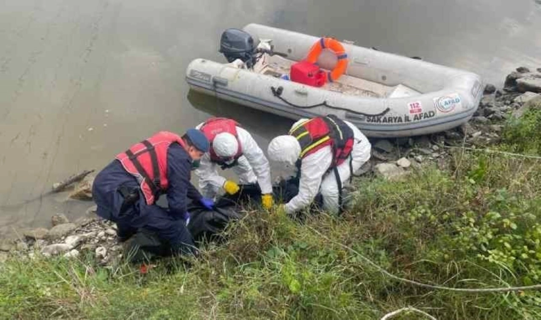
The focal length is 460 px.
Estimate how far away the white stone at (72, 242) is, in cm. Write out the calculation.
Edges: (64, 240), (82, 240)
Physical size ≈ 15.5 cm
Apparent size = 82 - 64 = 18 px
Depth = focal length × physical size / apparent size = 460 × 15.5 / 18 = 396.1 cm
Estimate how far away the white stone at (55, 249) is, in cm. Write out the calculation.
Edges: (41, 252), (72, 246)
Physical size ≈ 26.0 cm
Apparent size = √((72 - 41)² + (252 - 246)²) = 32 px
Depth = focal length × physical size / apparent size = 460 × 26.0 / 32 = 373.8 cm
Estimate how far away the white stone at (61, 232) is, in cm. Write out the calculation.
Edges: (46, 235), (76, 225)
Physical size ≈ 28.3 cm
Apparent size = √((76 - 46)² + (235 - 225)²) = 32 px
Depth = focal length × physical size / apparent size = 460 × 28.3 / 32 = 406.8 cm
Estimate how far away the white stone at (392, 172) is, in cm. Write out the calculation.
Edges: (374, 171), (406, 171)
Physical size ≈ 32.5 cm
Apparent size = 406 - 374 = 32 px
Depth = focal length × physical size / apparent size = 460 × 32.5 / 32 = 467.2 cm
